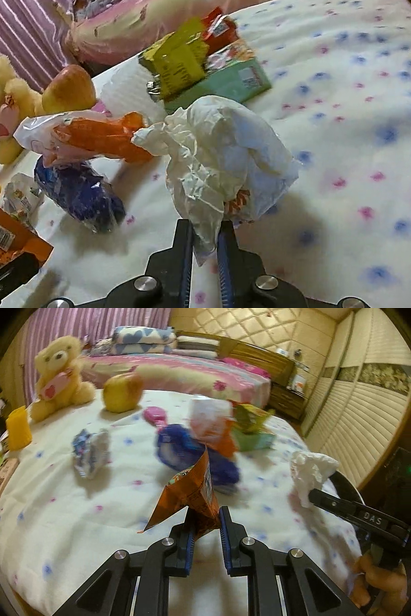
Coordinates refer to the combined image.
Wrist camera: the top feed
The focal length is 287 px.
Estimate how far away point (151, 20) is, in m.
0.941
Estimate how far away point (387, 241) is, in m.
0.103
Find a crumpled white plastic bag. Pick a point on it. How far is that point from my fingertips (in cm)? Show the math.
Where the fingertips would meet: pixel (203, 233), depth ≈ 12.9 cm
Crumpled white plastic bag: pixel (223, 156), depth ≈ 11.2 cm
Forward = object depth - fingertip depth = 11.2 - 12.9 = -1.7 cm
Right of the fingertips ≈ 0.8 cm
Down from the fingertips ≈ -3.6 cm
Distance = √(forward² + right² + down²) = √((-1.7)² + 0.8² + (-3.6)²) = 4.1 cm
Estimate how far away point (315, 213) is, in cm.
13.2
